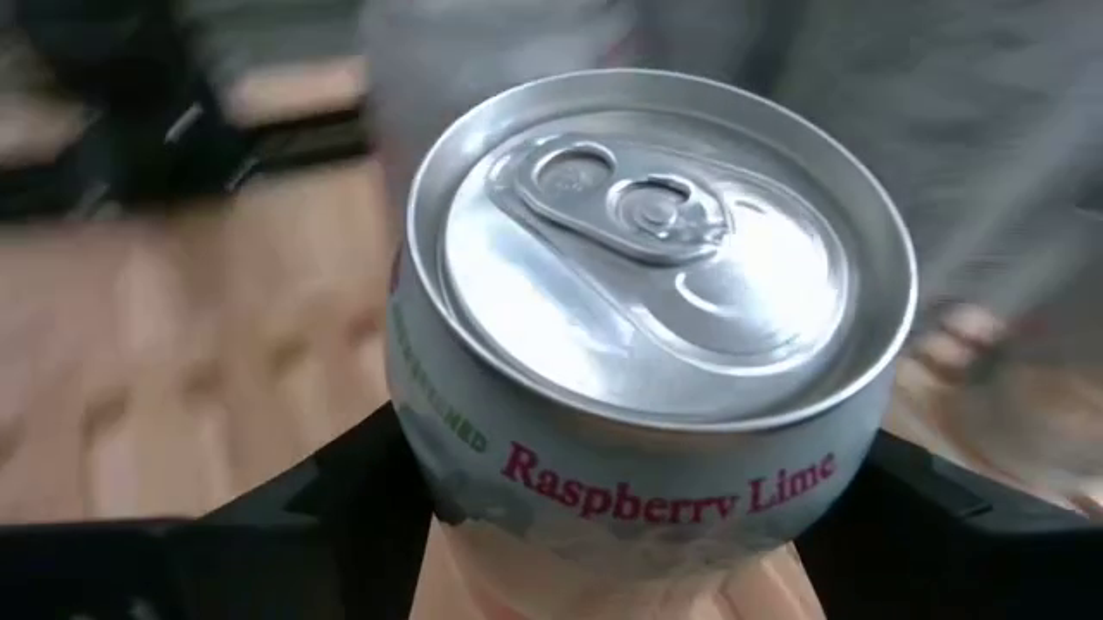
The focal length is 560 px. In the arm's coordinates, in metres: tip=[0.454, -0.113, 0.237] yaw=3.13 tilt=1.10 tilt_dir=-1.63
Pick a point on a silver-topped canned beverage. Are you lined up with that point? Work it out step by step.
Silver-topped canned beverage: at (652, 298)
Going straight down, the gripper lands at: (616, 404)
Offset right in the image ≈ -0.006 m (measured parallel to the ground, though from here the point appears right of the landing spot)
Offset up in the image ≈ -0.019 m (measured parallel to the ground, though from here the point appears above the landing spot)
Image right, in the arm's axes = (cos(yaw), sin(yaw)) = (cos(3.13), sin(3.13)) = (-1.000, 0.012)
Image up, in the arm's axes = (-sin(yaw), cos(yaw)) = (-0.012, -1.000)
Move = offset right · image right + offset up · image up = -0.006 · (-1.000, 0.012) + (-0.019) · (-0.012, -1.000) = (0.006, 0.019) m
Target = tip + move = (0.454, -0.113) + (0.006, 0.019) = (0.460, -0.094) m
Distance to move = √(0.006² + 0.019²) = 0.01992 m
Lined up (within 0.02 m)? 0.01992 < 0.02, so yes
